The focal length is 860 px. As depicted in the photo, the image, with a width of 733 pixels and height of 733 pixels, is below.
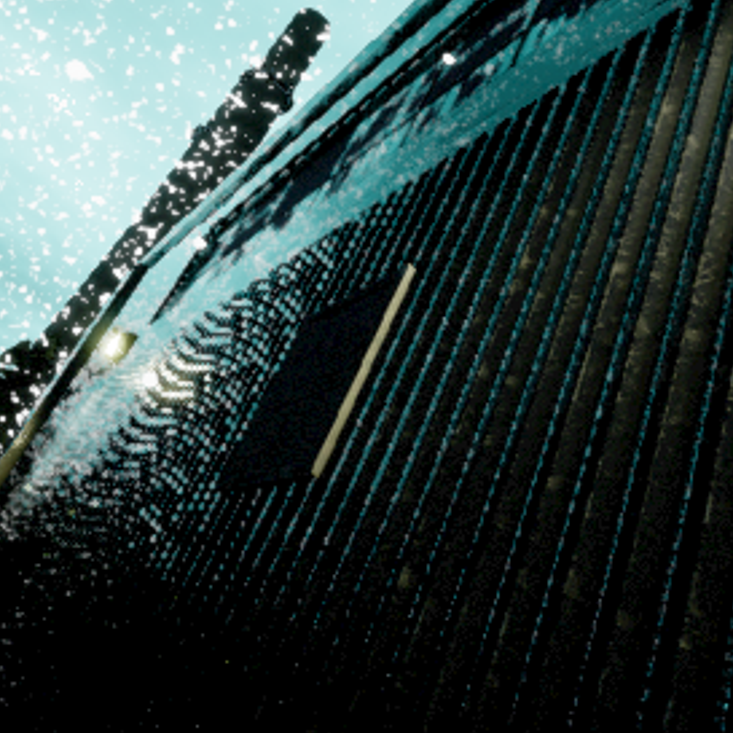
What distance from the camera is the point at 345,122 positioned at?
295 inches

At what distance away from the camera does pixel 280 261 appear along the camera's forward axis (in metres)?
6.04

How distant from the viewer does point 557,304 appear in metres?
2.56

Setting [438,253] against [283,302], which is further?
[283,302]

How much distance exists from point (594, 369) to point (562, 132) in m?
1.36

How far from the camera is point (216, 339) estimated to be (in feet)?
20.6

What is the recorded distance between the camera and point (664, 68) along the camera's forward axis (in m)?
2.81

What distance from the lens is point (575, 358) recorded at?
233cm

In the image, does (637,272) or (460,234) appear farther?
(460,234)

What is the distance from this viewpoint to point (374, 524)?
2.77 m

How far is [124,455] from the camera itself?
21.5ft

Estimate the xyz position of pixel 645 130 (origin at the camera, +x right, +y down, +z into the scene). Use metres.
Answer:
(0.91, -0.77, 2.69)

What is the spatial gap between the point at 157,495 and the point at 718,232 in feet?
12.5

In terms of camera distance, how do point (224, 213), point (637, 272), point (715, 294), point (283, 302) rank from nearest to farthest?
point (715, 294) < point (637, 272) < point (283, 302) < point (224, 213)

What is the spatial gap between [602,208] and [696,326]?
0.77 m

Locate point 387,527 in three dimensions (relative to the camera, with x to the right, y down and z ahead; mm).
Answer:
(70, 460, 2693)

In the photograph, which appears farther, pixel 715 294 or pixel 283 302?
pixel 283 302

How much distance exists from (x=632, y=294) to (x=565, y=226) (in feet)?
1.93

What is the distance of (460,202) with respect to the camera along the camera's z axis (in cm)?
373

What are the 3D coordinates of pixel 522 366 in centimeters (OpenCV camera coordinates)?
(46, -1, 254)

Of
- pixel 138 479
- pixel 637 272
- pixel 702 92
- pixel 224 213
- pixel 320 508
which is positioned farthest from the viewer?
pixel 224 213

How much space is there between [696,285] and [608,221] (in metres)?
0.57

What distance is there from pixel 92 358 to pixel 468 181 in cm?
959
